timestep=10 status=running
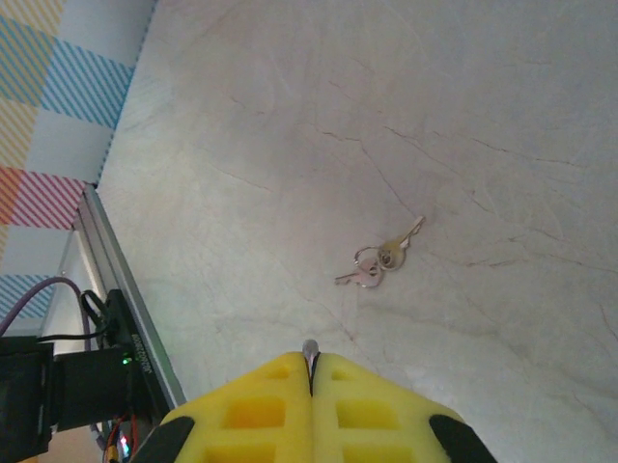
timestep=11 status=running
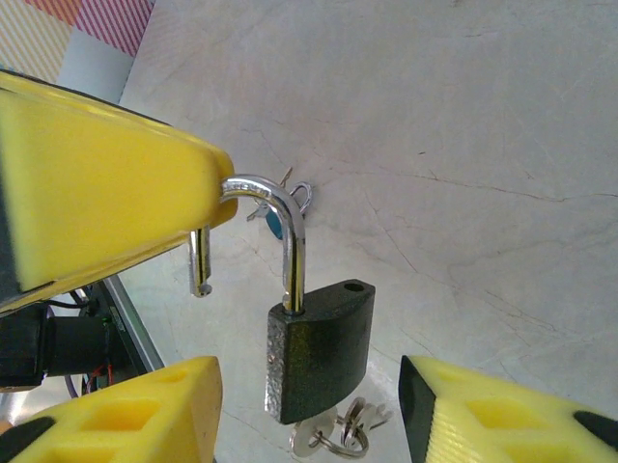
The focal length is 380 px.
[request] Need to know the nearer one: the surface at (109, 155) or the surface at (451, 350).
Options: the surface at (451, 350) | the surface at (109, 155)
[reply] the surface at (109, 155)
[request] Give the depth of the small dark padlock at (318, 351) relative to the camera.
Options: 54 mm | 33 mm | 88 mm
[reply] 88 mm
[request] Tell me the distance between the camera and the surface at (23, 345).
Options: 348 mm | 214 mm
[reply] 348 mm
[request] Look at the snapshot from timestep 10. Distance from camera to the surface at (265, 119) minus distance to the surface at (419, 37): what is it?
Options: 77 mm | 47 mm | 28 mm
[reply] 77 mm
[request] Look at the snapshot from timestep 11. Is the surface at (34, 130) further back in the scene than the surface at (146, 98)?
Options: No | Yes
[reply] No
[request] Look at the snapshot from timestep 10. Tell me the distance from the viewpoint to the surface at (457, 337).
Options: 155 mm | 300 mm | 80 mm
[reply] 155 mm
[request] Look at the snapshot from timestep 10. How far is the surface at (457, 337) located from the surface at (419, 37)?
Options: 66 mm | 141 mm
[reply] 141 mm
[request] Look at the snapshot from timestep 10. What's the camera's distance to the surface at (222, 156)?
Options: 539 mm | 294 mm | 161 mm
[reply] 294 mm
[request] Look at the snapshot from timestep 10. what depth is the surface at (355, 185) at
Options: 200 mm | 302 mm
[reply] 200 mm
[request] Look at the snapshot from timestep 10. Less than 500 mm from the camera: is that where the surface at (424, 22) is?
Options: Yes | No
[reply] Yes
